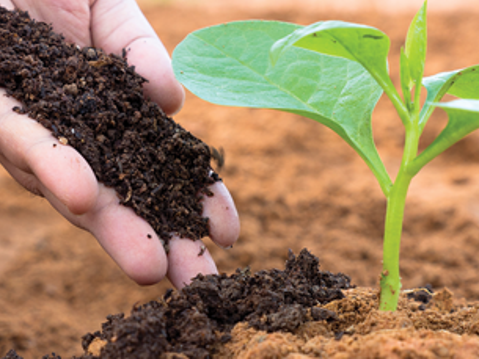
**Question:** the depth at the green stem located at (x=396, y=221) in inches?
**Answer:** approximately 8.3 in

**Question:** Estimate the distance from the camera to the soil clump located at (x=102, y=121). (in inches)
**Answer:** approximately 9.5 in

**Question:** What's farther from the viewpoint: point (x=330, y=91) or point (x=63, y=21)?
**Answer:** point (x=63, y=21)

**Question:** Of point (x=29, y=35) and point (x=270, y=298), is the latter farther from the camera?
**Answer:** no

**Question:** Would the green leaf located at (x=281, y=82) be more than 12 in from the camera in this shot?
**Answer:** no

